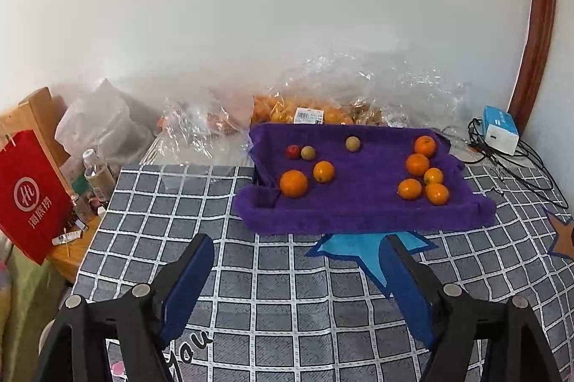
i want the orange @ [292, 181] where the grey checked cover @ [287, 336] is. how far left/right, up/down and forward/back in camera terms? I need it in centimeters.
Left by 0 centimetres, down by 15 centimetres, back by 14 centimetres
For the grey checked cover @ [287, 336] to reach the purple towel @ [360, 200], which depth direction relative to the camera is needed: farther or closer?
Farther
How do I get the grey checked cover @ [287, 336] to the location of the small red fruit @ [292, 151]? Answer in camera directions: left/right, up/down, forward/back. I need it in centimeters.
Right by 0 centimetres, up by 19 centimetres, forward by 21 centimetres
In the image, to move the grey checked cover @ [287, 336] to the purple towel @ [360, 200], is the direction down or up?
Up
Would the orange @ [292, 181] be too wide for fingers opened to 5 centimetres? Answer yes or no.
No
